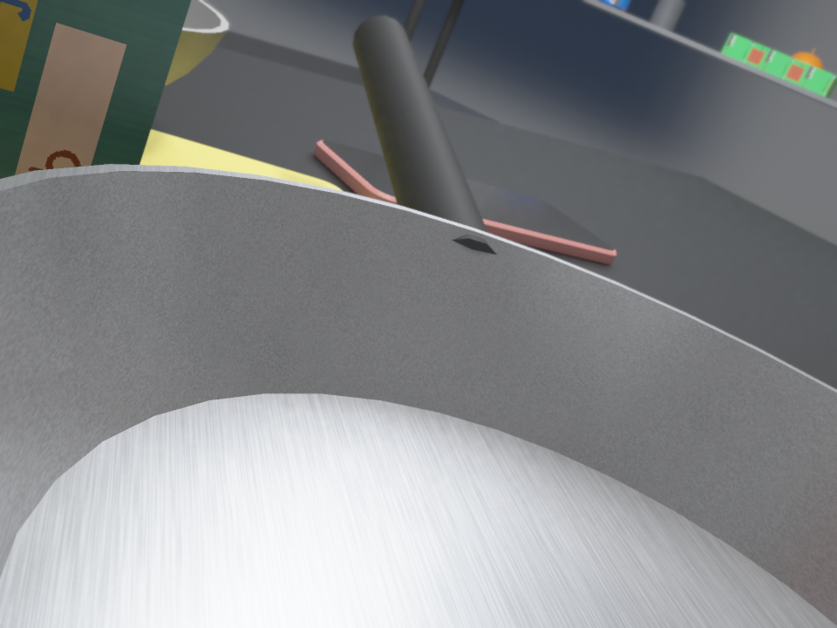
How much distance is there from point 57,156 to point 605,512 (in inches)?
5.79

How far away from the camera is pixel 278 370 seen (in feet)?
0.736

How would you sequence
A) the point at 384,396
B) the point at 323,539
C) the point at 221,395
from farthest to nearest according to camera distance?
the point at 384,396, the point at 221,395, the point at 323,539

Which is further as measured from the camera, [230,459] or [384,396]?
[384,396]

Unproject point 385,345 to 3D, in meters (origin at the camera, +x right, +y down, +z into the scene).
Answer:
(-0.008, 0.008, 0.244)

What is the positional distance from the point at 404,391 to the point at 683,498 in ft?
0.248

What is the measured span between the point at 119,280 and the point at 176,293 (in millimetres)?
16

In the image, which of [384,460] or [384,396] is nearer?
[384,460]

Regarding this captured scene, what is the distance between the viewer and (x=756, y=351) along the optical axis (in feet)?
0.853

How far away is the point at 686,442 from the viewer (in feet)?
0.838

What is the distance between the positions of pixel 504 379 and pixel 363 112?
421 mm

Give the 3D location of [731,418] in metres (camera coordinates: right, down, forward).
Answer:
(0.080, 0.027, 0.256)

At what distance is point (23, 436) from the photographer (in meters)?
0.155

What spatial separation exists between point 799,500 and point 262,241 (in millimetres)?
143

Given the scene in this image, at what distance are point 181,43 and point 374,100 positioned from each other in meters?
0.066

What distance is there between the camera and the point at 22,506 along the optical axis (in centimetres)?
15.2

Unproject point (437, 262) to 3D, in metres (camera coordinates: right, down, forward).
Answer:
(0.005, -0.013, 0.252)

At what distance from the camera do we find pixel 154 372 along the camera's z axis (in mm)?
195

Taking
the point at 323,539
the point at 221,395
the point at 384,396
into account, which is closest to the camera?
the point at 323,539

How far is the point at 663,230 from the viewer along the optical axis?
691mm

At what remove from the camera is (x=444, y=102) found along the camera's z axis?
1.913 metres

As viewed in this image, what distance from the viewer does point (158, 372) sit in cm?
19.6

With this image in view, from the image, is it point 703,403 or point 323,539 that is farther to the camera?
point 703,403
